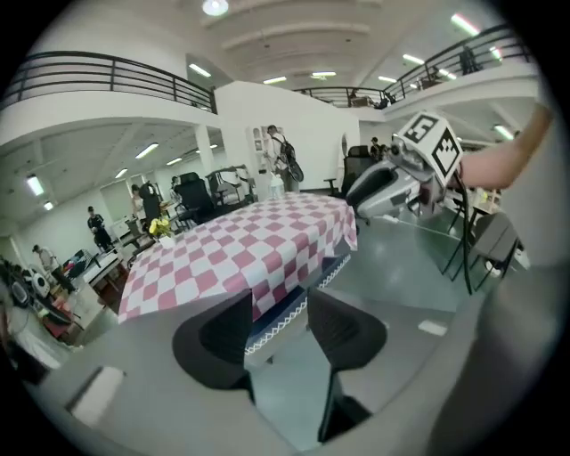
If you measured straight from the cloth at (240, 250) to pixel (246, 242) with a ruler, what would you get? If something is missing from the image, reply "None". Answer: 0.052 m.
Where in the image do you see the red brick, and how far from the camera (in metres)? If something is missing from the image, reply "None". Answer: None
